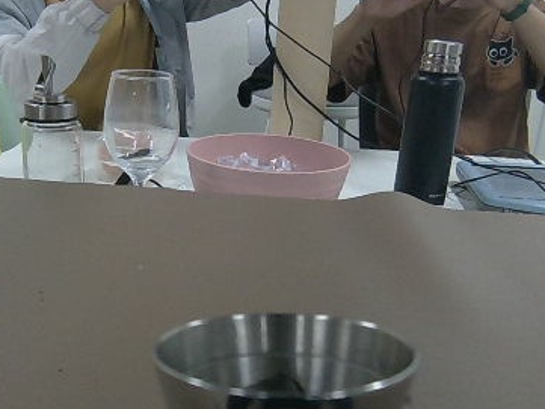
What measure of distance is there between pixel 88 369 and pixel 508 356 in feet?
0.739

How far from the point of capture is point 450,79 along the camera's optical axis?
92.4 centimetres

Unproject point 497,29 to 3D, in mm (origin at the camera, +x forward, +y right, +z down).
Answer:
(1584, 489, -382)

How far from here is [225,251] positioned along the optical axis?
0.506 metres

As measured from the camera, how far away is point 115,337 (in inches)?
14.73

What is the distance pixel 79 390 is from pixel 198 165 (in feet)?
1.553

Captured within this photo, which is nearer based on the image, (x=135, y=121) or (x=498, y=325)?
(x=498, y=325)

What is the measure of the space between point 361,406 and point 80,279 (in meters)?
0.324

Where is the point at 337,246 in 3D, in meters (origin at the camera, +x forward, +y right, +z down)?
(0.530, 0.048, 0.032)

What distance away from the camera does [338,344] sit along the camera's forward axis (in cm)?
19.6

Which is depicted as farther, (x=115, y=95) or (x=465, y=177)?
(x=465, y=177)

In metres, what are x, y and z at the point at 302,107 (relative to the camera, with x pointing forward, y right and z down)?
(1.206, 0.051, -0.164)

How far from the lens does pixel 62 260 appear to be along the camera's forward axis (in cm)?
46.4

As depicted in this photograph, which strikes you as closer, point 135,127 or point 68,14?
point 135,127

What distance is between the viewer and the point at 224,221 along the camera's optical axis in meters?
0.565

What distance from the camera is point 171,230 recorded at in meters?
0.537

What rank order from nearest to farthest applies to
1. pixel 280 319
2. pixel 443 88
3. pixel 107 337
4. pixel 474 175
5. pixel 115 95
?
pixel 280 319 → pixel 107 337 → pixel 115 95 → pixel 443 88 → pixel 474 175

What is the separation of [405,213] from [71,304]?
313mm

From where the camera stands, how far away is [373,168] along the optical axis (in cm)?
119.6

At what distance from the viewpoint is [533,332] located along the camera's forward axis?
421mm

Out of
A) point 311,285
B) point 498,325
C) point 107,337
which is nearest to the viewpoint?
point 107,337

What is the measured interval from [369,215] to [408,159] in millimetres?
384

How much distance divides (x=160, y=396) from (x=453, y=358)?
6.37 inches
